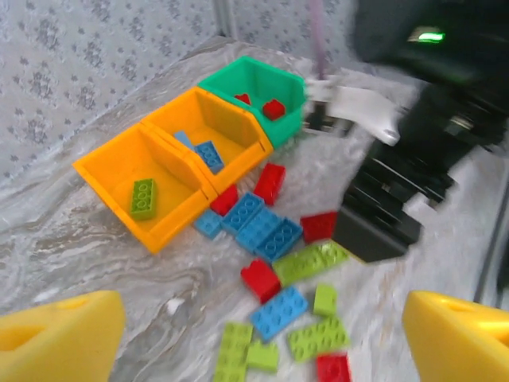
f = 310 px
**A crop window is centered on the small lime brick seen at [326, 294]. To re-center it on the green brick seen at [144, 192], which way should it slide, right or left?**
left

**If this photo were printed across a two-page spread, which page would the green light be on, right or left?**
right

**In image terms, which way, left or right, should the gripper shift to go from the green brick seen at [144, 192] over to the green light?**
right

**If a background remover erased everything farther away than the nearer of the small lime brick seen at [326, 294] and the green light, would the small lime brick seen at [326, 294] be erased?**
yes

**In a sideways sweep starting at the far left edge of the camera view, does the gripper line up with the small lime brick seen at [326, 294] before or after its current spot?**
after

